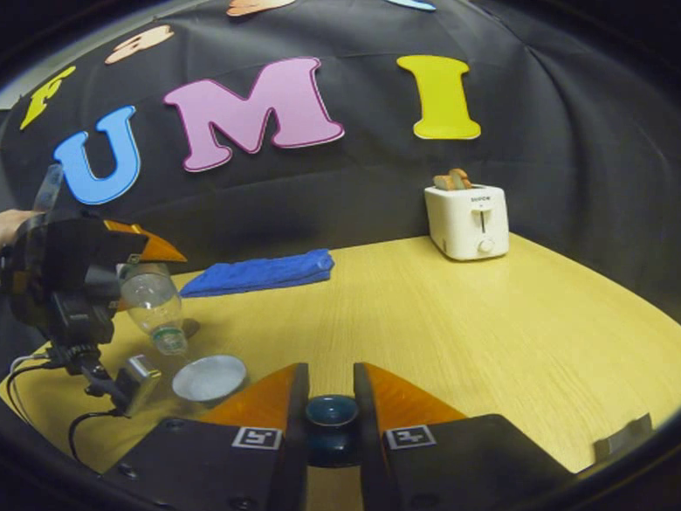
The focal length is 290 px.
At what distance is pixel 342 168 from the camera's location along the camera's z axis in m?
0.629

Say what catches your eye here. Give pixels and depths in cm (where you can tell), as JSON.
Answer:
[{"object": "dark teal teacup lid", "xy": [331, 417], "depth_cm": 9.5}, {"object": "folded blue cloth", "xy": [257, 272], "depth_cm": 62.5}, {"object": "white toaster", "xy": [471, 220], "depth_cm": 49.7}, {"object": "cable", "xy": [91, 415]}, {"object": "table", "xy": [467, 328], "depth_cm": 33.0}]

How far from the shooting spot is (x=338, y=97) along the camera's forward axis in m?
0.544

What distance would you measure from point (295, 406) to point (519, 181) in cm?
83.0

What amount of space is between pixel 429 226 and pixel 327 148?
330 millimetres

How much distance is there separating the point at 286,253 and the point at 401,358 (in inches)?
19.46

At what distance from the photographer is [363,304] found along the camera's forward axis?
454 mm

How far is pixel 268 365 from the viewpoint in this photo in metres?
0.327

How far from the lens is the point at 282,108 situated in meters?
0.546

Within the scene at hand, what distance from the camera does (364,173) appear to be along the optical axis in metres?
0.641

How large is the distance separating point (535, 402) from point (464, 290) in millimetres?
263

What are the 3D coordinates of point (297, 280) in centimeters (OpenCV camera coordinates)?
(-9.1, 6.0, 57.7)

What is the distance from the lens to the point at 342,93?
54.1 cm

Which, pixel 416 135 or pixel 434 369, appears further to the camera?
pixel 416 135

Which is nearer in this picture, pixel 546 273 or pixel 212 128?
pixel 546 273

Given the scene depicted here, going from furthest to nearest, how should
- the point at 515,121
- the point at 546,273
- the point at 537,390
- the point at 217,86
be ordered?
the point at 515,121
the point at 217,86
the point at 546,273
the point at 537,390

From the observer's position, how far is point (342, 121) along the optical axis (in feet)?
1.882

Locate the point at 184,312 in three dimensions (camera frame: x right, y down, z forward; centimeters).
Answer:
(-33.4, 13.6, 52.1)
